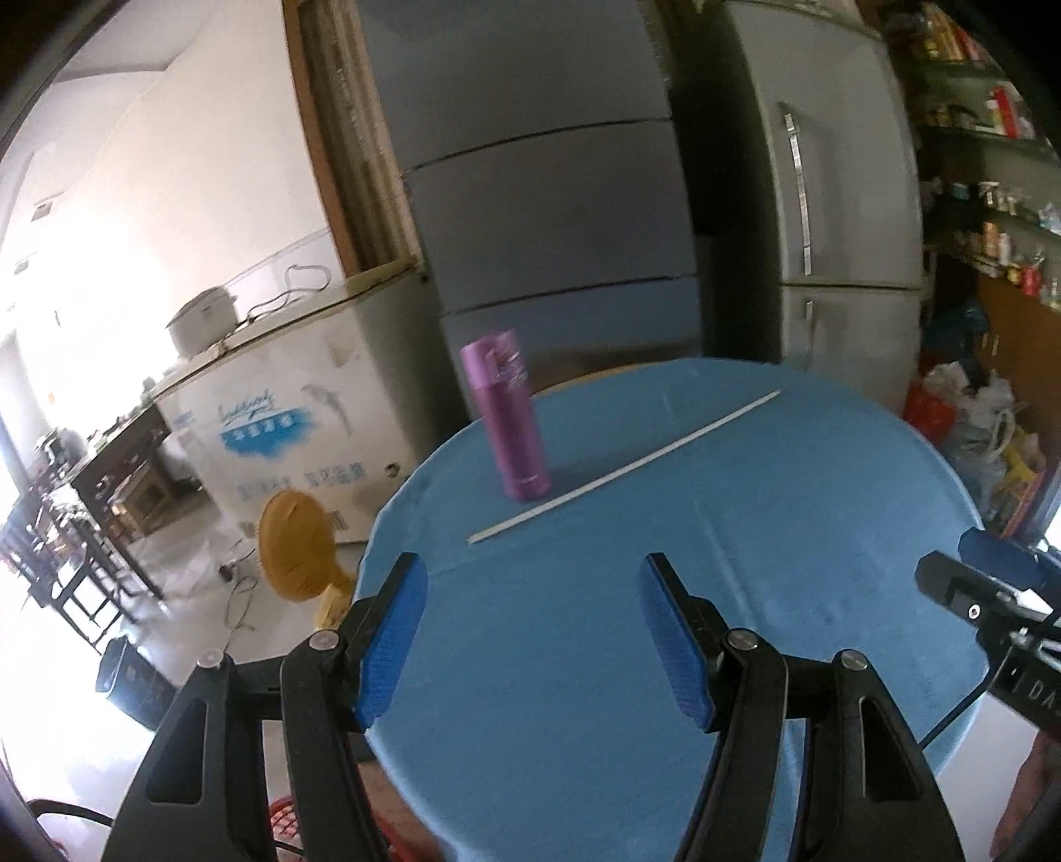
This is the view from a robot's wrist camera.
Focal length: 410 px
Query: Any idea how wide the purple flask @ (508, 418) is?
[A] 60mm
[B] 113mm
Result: A
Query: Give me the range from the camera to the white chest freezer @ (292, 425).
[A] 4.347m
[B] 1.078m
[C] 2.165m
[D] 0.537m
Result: B
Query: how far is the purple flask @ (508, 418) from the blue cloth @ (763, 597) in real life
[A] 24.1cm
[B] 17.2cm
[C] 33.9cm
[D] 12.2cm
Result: C
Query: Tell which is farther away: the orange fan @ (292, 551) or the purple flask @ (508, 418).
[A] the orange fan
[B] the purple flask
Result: A
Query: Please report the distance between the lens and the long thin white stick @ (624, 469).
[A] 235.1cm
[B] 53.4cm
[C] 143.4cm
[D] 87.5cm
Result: B
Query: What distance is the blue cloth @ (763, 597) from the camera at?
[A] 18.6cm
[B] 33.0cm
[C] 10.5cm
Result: B
